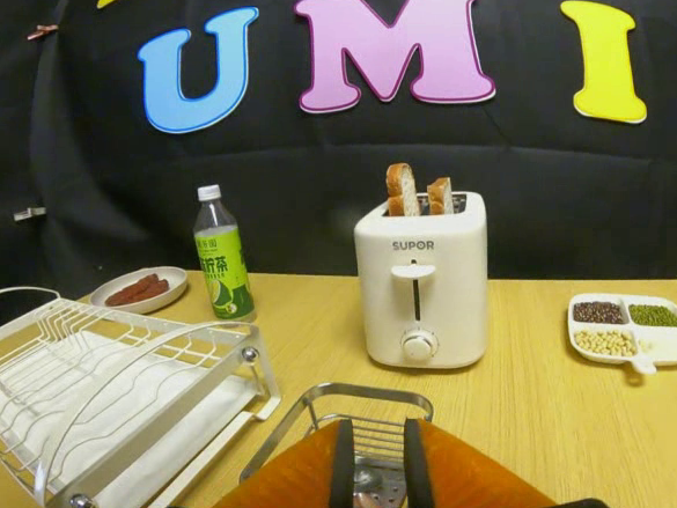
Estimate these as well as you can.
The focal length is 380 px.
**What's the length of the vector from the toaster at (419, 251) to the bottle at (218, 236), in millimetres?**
Best guess: 263 mm.

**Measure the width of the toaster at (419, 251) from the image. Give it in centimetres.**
It's about 11.4 cm across.

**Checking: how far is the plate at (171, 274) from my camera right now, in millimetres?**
Approximately 666 mm.

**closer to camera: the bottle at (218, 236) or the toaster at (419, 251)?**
The toaster.

